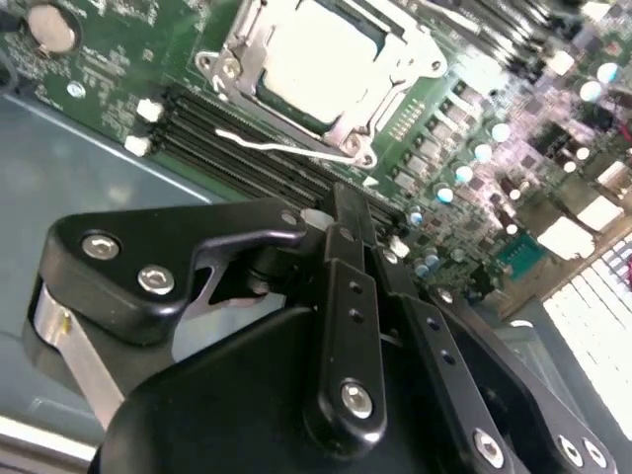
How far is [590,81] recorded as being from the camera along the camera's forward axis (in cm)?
17.7

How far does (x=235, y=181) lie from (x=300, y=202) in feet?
0.13

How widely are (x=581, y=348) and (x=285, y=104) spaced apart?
18.0 cm

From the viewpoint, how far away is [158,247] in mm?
80

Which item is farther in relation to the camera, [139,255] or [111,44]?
[111,44]

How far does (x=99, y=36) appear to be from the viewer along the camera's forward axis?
18.3 centimetres

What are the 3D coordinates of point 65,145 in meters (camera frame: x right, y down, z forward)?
(-0.123, -0.044, 0.191)

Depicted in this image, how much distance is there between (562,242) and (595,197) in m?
0.03

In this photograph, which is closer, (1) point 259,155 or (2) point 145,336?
(2) point 145,336

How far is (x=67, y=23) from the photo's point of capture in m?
0.18

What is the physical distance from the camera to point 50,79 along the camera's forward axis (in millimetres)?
195

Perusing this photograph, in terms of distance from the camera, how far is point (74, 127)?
20.2cm

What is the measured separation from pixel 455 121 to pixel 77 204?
0.18m

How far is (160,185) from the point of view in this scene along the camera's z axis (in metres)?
0.21

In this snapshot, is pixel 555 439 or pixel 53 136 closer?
pixel 555 439

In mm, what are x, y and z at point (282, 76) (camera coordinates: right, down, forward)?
(-15, -73, 181)

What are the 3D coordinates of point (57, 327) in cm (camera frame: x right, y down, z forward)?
(-4.9, 1.8, 7.4)

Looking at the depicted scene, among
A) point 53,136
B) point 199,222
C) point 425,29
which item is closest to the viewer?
point 199,222

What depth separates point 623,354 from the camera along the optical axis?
16.2 centimetres

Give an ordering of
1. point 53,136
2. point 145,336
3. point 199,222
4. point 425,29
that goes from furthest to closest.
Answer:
point 53,136
point 425,29
point 199,222
point 145,336

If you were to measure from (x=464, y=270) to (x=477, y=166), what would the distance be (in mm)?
71

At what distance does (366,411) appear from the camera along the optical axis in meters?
0.06

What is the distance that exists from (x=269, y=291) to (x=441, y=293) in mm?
52
